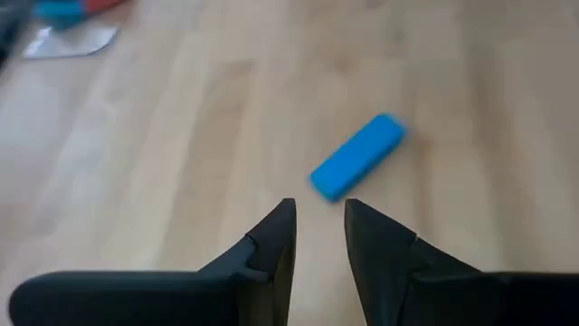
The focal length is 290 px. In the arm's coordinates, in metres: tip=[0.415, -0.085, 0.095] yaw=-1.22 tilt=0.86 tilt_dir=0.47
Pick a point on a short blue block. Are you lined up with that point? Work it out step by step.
Short blue block: pixel (336, 176)
Spot straight below the gripper: (328, 265)
Gap right in the image ≈ 0.010 m
Gap up in the image ≈ 0.058 m
Image right, in the arm's axes = (cos(yaw), sin(yaw)) = (cos(-1.22), sin(-1.22)) = (0.344, -0.939)
Image up, in the arm's axes = (-sin(yaw), cos(yaw)) = (0.939, 0.344)
Move = gap right × image right + gap up × image up = 0.010 × (0.344, -0.939) + 0.058 × (0.939, 0.344) = (0.058, 0.011) m
Target = tip + move = (0.415, -0.085) + (0.058, 0.011) = (0.473, -0.074) m
Length of the move = √(0.058² + 0.011²) = 0.059 m
Lined up (within 0.02 m)? 0.059 ≥ 0.02, so no
